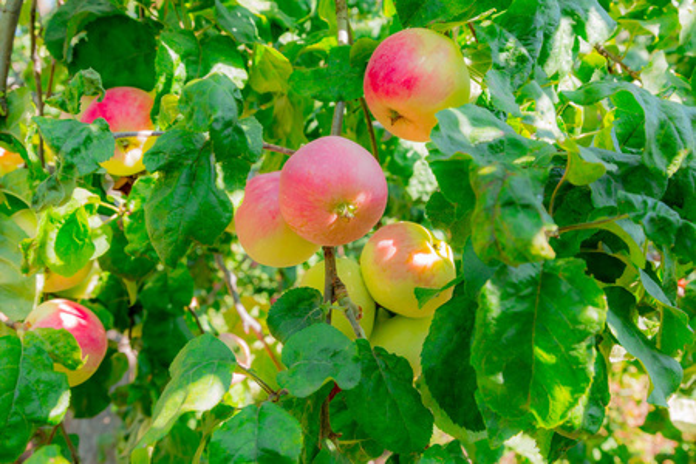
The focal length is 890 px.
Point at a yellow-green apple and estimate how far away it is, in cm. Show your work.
Pixel: (415, 82)
Edge pixels: (388, 130), (441, 34)
Size in the image = sqrt((441 - 388)^2 + (130 - 34)^2) = 110 px
Actual size ≈ 7.0 cm
Distance = focal length * actual size / size in the image = 890 * 7.0 / 110 = 56.6 cm
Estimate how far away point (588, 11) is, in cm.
56.1
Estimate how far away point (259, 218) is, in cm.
59.7
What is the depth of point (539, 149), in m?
0.455
